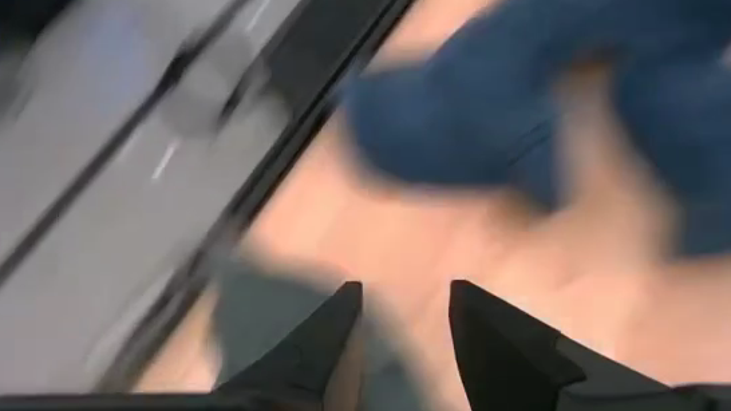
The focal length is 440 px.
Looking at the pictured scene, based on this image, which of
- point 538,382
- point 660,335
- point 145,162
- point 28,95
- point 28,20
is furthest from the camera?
point 28,20

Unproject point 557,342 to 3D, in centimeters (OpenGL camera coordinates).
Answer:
(3.2, -2.3, -7.1)

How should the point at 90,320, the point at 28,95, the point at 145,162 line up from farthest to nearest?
the point at 28,95 > the point at 145,162 > the point at 90,320

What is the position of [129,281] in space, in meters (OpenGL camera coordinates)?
(-0.742, -0.240, -1.337)

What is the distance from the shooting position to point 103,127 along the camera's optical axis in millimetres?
1619

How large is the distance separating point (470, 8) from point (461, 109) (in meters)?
0.176

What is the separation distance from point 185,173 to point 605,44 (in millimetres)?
1382

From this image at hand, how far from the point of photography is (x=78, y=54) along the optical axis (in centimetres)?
180.4

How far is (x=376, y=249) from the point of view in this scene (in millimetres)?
360

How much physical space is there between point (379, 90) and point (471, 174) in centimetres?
10.7

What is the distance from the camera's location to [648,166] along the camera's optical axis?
1.149 ft

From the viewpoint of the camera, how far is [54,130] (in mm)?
1652

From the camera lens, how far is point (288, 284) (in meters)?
0.357

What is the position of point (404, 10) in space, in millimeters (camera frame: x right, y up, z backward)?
(42, 207, -465)

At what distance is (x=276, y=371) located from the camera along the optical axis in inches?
2.45

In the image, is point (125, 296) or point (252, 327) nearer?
point (252, 327)

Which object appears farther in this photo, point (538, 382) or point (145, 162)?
point (145, 162)

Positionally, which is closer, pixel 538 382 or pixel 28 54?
pixel 538 382

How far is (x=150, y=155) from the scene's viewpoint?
5.033ft

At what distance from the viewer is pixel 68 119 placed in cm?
166.4

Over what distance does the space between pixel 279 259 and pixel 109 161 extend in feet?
4.840

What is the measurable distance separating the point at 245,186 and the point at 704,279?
367 mm

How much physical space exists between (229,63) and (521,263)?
154.0 cm
